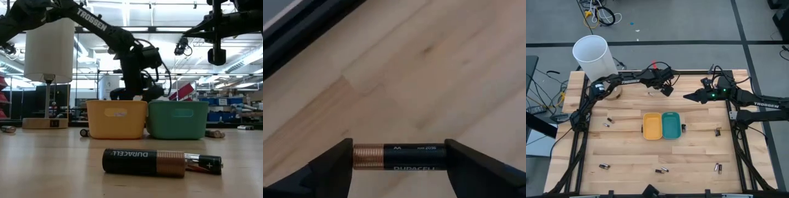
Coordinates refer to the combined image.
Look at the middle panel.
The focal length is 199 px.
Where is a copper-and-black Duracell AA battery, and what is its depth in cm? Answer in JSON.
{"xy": [400, 157], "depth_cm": 9.8}
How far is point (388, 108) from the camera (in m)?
0.152
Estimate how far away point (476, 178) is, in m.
0.075
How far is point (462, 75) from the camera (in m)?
0.148
